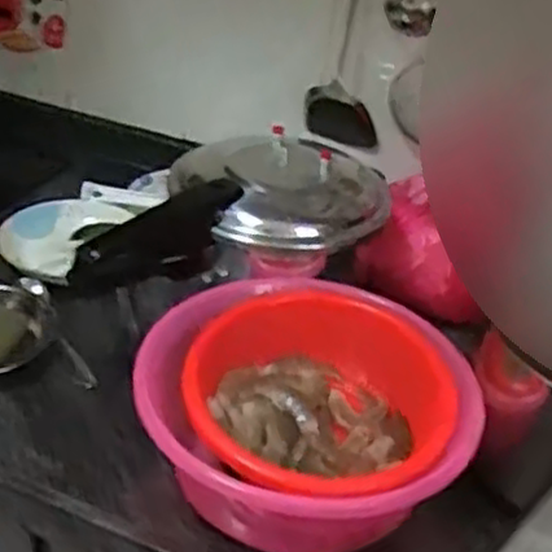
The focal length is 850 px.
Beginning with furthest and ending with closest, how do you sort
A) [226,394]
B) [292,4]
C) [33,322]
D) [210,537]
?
[292,4] > [33,322] > [226,394] > [210,537]

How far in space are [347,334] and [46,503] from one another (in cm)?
30.8

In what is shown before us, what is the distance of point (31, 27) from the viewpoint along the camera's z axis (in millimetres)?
1281

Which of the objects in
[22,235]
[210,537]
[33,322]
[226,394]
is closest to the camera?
[210,537]

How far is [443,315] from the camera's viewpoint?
977 millimetres

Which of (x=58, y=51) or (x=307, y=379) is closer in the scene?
(x=307, y=379)

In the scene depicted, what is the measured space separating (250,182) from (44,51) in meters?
0.56

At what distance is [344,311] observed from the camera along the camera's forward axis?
815 mm

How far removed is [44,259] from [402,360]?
461mm

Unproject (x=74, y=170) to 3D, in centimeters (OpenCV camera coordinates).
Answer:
(-31.3, -16.4, 131.1)

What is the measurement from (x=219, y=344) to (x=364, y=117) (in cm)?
44.3

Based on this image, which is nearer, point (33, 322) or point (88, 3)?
point (33, 322)

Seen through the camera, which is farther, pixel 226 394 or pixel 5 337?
pixel 5 337

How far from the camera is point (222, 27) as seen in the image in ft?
4.14

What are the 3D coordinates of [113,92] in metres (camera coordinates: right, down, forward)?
(-0.263, -0.297, 1.357)

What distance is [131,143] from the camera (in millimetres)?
1292

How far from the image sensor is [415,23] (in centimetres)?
100.2

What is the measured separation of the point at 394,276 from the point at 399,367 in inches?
6.97

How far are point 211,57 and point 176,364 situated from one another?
2.125ft

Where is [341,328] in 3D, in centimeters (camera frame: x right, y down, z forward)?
(6.3, 5.0, 82.3)

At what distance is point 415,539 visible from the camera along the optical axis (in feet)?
2.33

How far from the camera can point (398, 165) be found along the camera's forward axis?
3.775 feet

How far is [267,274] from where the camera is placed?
868mm
